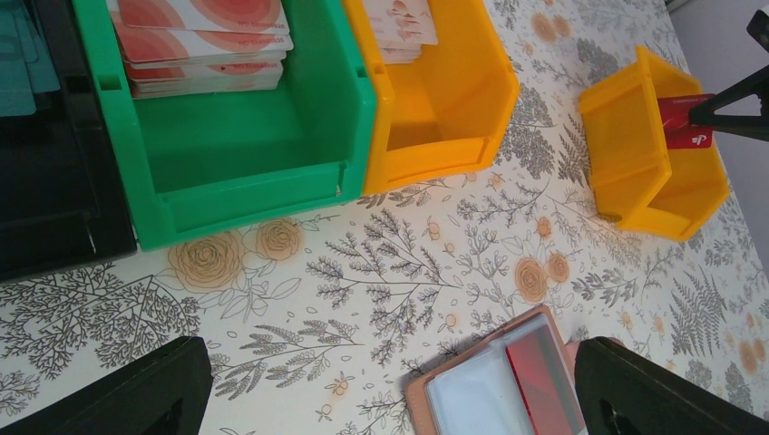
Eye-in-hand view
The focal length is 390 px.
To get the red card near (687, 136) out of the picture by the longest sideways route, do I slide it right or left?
left
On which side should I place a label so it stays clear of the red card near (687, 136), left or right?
left
